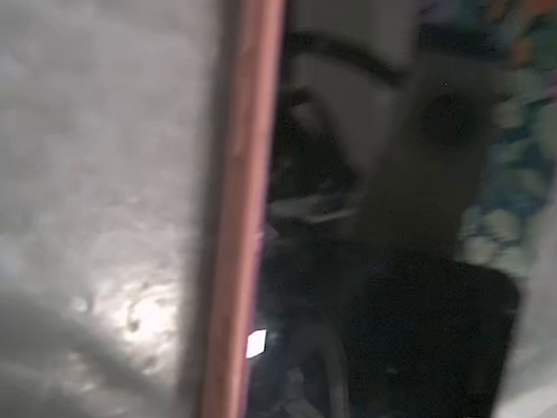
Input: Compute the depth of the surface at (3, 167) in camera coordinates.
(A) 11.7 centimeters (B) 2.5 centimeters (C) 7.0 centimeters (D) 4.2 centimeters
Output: C
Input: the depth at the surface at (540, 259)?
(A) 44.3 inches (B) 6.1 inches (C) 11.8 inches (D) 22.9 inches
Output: B
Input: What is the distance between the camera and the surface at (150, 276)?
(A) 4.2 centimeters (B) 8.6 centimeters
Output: B
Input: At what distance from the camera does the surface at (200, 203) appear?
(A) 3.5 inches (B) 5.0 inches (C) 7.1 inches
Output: A
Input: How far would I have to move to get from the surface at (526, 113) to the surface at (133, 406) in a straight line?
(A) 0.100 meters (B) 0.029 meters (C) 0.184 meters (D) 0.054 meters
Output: A
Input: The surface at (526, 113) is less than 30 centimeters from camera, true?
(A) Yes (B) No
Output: A
